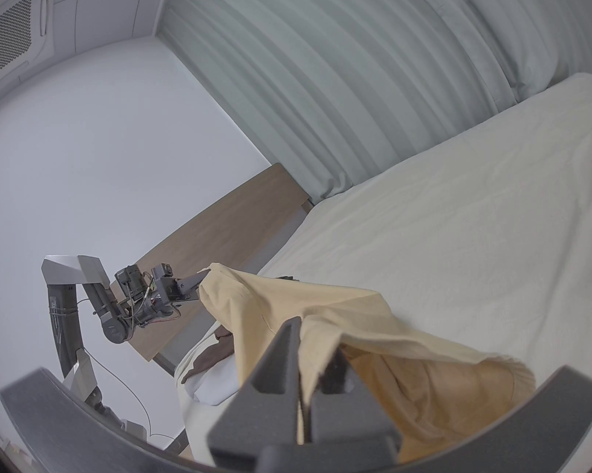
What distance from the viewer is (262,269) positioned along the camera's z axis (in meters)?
1.07

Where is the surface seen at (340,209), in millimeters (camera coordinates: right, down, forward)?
(243, -143, 1002)

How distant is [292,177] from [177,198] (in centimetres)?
85.5

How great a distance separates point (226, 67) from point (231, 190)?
981 mm

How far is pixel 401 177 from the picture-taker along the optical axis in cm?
78.4

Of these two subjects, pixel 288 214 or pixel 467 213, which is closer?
pixel 467 213

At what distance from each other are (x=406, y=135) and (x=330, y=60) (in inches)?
24.11

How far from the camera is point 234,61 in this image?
101.6cm

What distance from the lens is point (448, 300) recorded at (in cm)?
24.6

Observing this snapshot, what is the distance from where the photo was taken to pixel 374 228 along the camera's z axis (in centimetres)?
61.0

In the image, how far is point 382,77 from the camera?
723 millimetres

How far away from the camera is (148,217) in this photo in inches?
37.51

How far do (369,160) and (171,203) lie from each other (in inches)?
50.32

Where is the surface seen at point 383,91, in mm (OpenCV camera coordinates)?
(458, -755, 770)

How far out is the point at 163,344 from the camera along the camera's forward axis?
2.465 ft

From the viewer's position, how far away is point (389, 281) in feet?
1.25

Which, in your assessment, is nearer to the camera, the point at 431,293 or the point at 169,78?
the point at 431,293

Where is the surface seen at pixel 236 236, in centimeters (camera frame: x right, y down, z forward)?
(-36.1, 0.5, 113.1)

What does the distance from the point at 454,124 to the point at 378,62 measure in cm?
51.3

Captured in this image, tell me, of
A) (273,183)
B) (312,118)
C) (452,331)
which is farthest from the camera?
(273,183)

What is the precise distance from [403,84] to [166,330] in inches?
67.56

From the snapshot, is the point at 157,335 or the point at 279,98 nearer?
the point at 157,335

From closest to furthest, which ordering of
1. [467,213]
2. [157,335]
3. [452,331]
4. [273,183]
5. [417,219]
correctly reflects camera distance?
[452,331]
[467,213]
[417,219]
[157,335]
[273,183]
